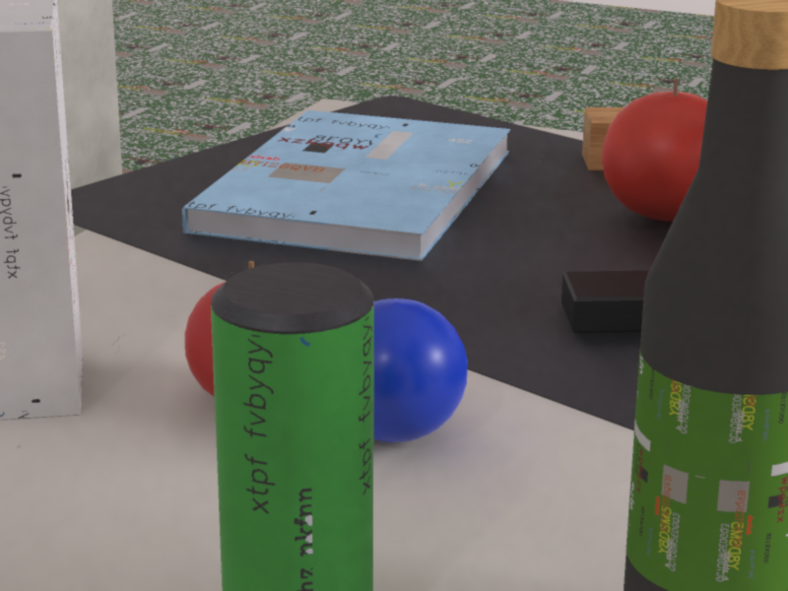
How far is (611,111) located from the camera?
1.08 meters

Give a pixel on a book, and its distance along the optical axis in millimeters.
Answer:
(352, 184), 997 millimeters

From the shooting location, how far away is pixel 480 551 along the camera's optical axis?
641mm

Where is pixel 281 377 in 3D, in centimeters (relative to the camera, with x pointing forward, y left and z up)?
(51.9, 3.6, -2.6)

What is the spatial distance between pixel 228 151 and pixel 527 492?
493 mm

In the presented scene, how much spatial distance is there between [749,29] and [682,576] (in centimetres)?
17.9

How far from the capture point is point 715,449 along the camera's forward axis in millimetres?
517

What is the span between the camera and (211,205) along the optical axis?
960 millimetres

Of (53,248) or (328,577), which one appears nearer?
(328,577)

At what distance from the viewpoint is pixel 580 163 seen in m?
1.09

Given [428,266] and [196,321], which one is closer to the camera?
[196,321]

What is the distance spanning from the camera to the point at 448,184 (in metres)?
1.00

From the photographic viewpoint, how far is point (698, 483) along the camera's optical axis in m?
0.52

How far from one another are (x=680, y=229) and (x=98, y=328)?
40.4 cm

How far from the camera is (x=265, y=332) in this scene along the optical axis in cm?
51.4

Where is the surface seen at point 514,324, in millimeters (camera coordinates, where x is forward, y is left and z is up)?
(843, -62, -15)

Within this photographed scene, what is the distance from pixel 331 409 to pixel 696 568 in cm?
13.0

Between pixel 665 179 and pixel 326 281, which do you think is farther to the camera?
pixel 665 179
